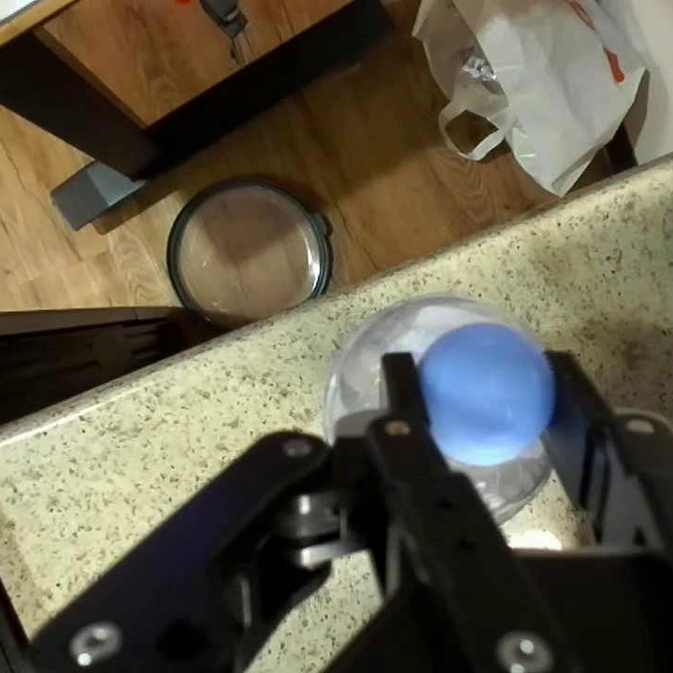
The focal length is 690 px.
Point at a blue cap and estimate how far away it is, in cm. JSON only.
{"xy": [486, 375], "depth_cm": 16.1}
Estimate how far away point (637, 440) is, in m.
0.123
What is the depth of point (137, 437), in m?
0.448
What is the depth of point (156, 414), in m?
0.448
